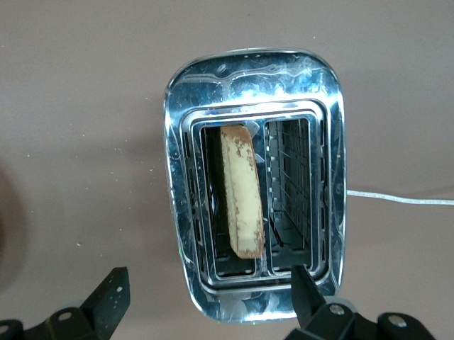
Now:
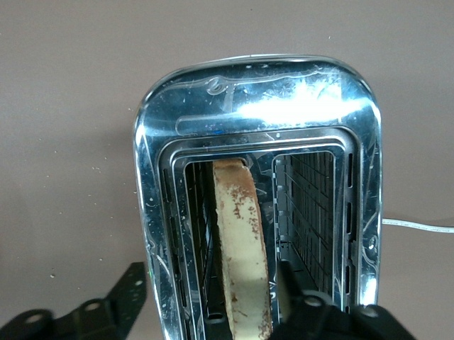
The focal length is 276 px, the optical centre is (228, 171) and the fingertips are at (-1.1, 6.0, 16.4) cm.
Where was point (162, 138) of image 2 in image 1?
[184, 108]
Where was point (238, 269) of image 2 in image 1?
[240, 190]
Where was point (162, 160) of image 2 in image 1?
[184, 125]
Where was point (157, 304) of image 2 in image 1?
[178, 237]
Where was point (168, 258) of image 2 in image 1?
[187, 200]
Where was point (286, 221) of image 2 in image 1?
[279, 187]
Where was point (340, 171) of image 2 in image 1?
[314, 132]
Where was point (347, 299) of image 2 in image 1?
[323, 234]
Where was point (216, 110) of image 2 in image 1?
[223, 87]
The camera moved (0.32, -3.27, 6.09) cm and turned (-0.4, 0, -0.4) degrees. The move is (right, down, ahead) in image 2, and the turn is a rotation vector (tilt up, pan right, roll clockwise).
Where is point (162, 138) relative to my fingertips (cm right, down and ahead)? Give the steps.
Match in image 1: (184, 108)
Lens distortion: small
Corrected for the turn = (184, 108) rotated by (0.4, 0, 0.4) degrees = (184, 106)
Shift in y = 106 − 138 = -32 px
Pixels from centre = 106 − 171 = -65 px
Depth = (focal length × move down − pixels from centre × move ahead) ÷ shift = (276 × (-3.27) − (-65) × 6.09) ÷ (-32) = (-902.52 − (-395.85)) ÷ (-32) = -506.67 ÷ (-32) = 15.8 cm
Right of the camera = (x − centre x) × depth ÷ focal length = (162 − 228) × 15.8 ÷ 276 = -3.8 cm
Down from the camera = (y − centre y) × depth ÷ focal length = (138 − 171) × 15.8 ÷ 276 = -1.9 cm
From the fingertips = (right, down, depth) − fingertips = (-3.8, -1.9, 15.8) − (-1.1, 6.0, 16.4) = (-2.7, -7.9, -0.6) cm
Is that point where the fingertips would close? no
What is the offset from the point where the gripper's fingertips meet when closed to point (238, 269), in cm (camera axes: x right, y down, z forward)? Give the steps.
Match in image 1: (240, 190)
Lens distortion: small
Corrected for the turn = (240, 190) rotated by (0.4, 0, 0.4) degrees = (240, 188)
Shift in y = 188 − 269 = -81 px
Pixels from centre = 188 − 171 = 17 px
Depth = (focal length × move down − pixels from centre × move ahead) ÷ shift = (276 × (-3.27) − 17 × 6.09) ÷ (-81) = (-902.52 − 103.53) ÷ (-81) = -1006.05 ÷ (-81) = 12.4 cm
Right of the camera = (x − centre x) × depth ÷ focal length = (238 − 228) × 12.4 ÷ 276 = 0.4 cm
Down from the camera = (y − centre y) × depth ÷ focal length = (269 − 171) × 12.4 ÷ 276 = 4.4 cm
From the fingertips = (right, down, depth) − fingertips = (0.4, 4.4, 12.4) − (-1.1, 6.0, 16.4) = (1.5, -1.6, -4.0) cm
Is that point where the fingertips would close? no
